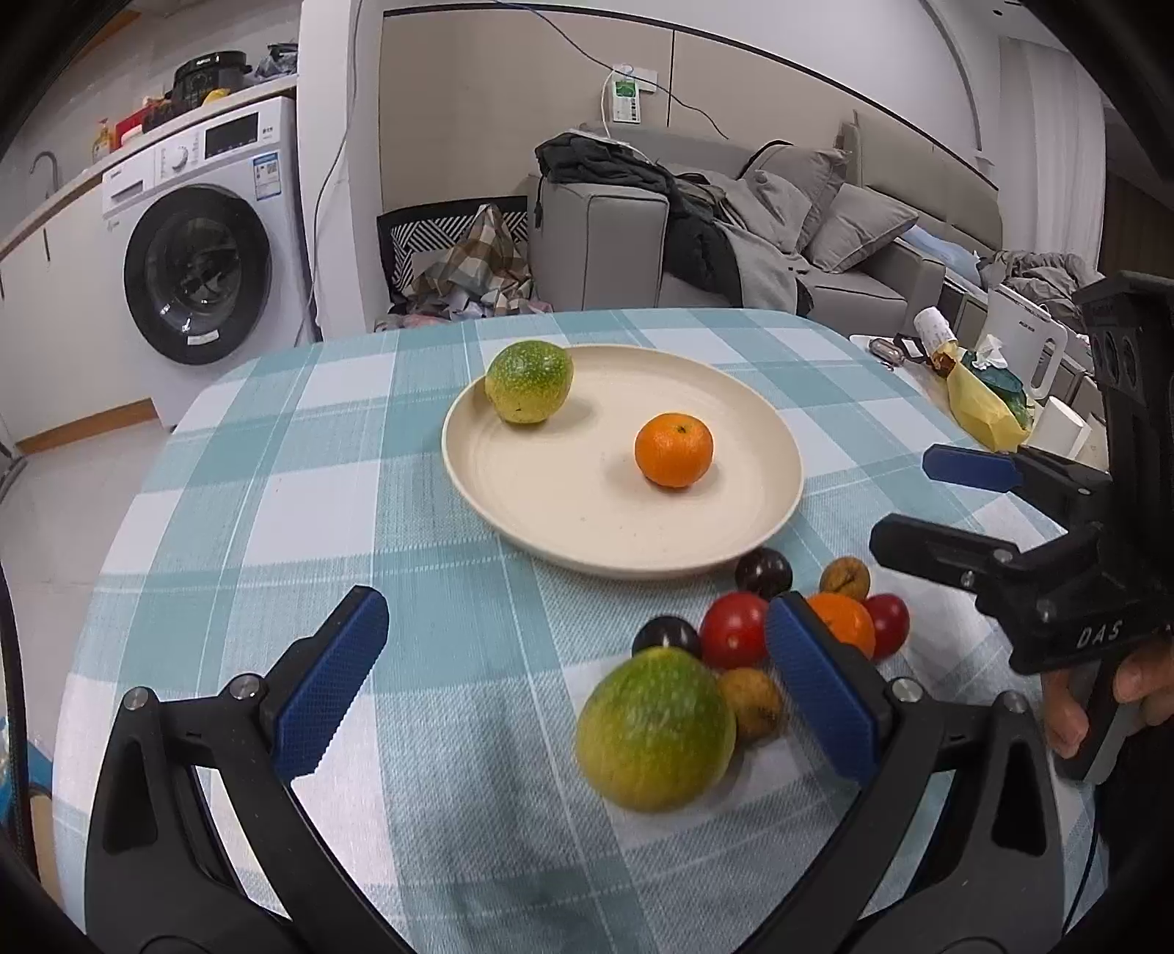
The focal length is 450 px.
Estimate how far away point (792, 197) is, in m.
1.050
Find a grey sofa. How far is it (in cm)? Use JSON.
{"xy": [599, 245], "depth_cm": 85.3}
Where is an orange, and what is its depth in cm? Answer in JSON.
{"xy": [673, 450], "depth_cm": 21.9}
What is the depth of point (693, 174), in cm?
111.2
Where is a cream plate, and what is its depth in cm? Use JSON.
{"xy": [573, 507], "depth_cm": 22.4}
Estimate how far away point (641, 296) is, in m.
0.956
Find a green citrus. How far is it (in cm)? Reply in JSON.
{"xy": [529, 382], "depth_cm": 24.7}
